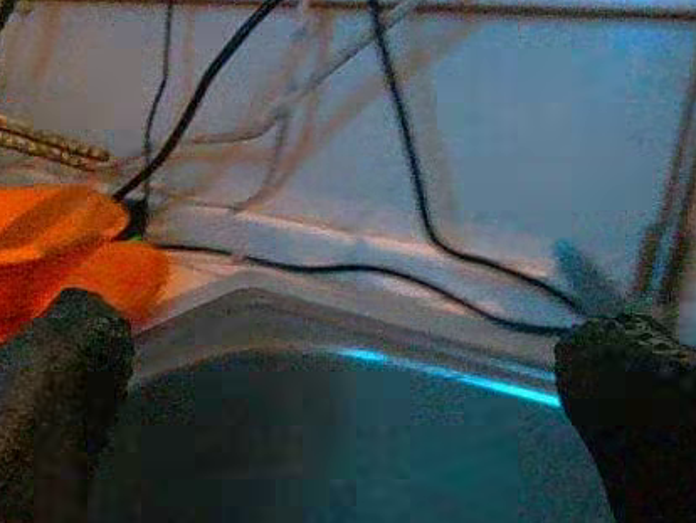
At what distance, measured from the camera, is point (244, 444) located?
399mm

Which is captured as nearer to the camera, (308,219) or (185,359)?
(185,359)

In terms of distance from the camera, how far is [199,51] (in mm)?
503

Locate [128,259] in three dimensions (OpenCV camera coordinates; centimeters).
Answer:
(-15.2, -0.1, 45.7)

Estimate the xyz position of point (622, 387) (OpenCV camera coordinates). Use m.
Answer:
(0.035, 0.016, 0.089)

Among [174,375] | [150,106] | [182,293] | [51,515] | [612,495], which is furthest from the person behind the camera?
[150,106]

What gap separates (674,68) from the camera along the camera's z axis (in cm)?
37.0

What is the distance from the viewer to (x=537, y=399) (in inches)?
14.16

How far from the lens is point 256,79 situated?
48.5cm

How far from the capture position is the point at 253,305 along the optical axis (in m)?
0.446

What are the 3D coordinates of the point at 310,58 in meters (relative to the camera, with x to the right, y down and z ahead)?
(-0.027, -0.137, 0.461)

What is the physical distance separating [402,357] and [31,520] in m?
0.339

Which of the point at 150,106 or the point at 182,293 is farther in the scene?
the point at 150,106

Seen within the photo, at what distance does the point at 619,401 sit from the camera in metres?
0.089

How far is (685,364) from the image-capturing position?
82 millimetres

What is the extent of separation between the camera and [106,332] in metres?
0.089

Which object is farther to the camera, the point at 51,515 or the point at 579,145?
the point at 579,145

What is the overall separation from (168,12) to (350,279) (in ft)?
0.795

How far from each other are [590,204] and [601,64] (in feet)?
0.254

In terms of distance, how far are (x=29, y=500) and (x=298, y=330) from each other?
358 mm

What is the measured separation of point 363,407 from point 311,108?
208 millimetres

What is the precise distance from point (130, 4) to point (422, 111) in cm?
25.7

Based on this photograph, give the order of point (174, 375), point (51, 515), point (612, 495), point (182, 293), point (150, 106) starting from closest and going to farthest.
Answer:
point (51, 515)
point (612, 495)
point (174, 375)
point (182, 293)
point (150, 106)
